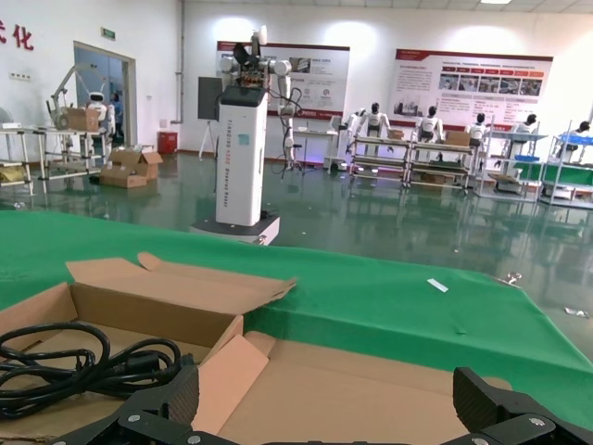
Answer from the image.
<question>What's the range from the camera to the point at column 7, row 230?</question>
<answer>79 cm.</answer>
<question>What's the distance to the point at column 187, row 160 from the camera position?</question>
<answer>642 cm.</answer>
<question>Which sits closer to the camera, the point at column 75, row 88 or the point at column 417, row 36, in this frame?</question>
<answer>The point at column 75, row 88.</answer>
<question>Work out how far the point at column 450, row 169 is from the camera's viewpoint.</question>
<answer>555 cm.</answer>
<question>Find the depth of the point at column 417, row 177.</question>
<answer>578 cm.</answer>
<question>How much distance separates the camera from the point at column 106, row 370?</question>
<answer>36 cm.</answer>
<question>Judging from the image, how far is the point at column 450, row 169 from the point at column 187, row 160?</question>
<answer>440 cm.</answer>
